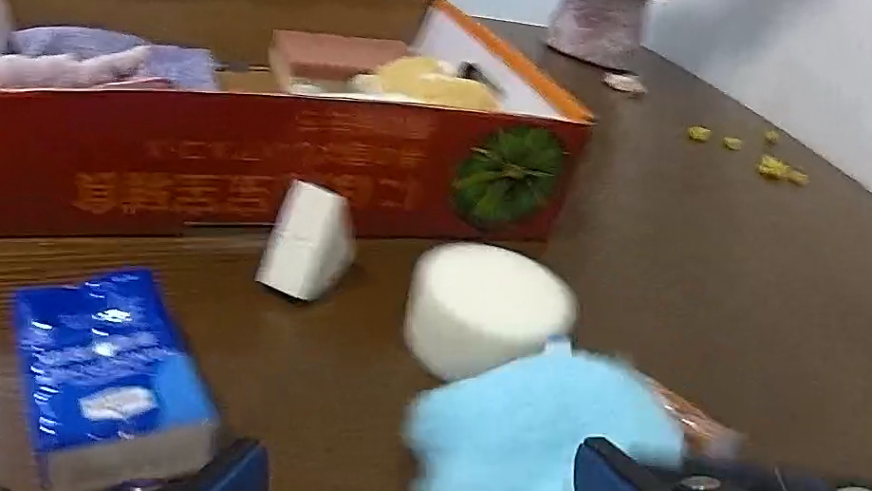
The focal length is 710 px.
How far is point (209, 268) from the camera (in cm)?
28.7
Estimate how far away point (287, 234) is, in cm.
27.7
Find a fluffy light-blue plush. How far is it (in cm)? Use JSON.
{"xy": [522, 461], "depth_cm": 19.7}
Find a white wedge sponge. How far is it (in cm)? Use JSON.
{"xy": [308, 247], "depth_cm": 27.5}
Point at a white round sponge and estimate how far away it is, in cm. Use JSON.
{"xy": [489, 309], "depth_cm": 25.7}
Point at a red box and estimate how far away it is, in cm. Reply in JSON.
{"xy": [228, 176], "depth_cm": 28.9}
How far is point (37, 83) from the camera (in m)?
0.297
